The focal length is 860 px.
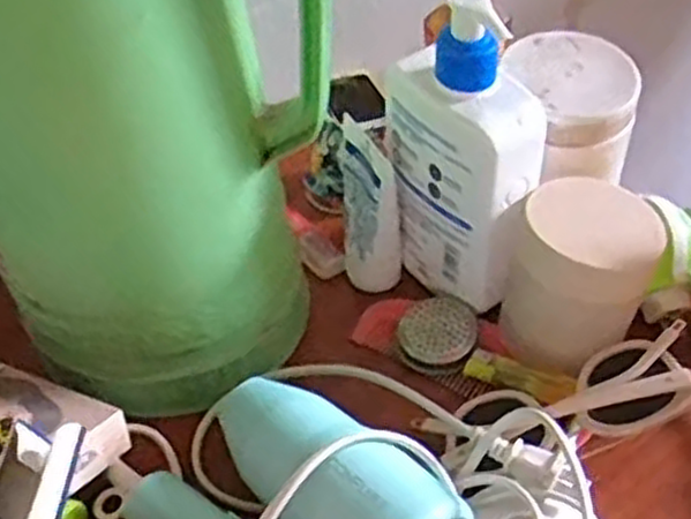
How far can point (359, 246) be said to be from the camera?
0.53m

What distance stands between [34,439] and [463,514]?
18.4cm

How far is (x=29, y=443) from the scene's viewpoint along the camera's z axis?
373mm

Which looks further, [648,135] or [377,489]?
[648,135]

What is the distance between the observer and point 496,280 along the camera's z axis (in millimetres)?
488

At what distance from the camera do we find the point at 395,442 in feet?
1.34

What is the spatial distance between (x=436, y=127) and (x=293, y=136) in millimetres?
74

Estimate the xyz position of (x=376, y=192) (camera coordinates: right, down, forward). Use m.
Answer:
(0.019, -0.036, 0.490)

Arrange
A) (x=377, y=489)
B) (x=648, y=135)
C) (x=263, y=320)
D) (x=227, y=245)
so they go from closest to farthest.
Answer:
(x=377, y=489), (x=227, y=245), (x=263, y=320), (x=648, y=135)

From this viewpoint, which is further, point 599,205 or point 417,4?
point 417,4

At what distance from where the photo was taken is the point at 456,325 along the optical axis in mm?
510

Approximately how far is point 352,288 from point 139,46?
23.4 cm

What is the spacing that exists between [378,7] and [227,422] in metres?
0.34

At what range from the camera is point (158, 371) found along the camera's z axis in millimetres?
471

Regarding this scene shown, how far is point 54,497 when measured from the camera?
0.35 metres

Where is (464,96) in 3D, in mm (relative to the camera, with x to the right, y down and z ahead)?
(61, -79, 439)

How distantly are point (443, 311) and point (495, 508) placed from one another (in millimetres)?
138

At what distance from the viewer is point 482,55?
430 millimetres

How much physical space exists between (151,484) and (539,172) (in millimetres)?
258

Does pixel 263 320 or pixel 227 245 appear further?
pixel 263 320

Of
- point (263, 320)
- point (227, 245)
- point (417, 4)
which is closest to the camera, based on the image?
point (227, 245)

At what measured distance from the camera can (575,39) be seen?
20.25 inches

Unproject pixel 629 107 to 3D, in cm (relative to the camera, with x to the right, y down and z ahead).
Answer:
(16.0, -8.5, 48.1)
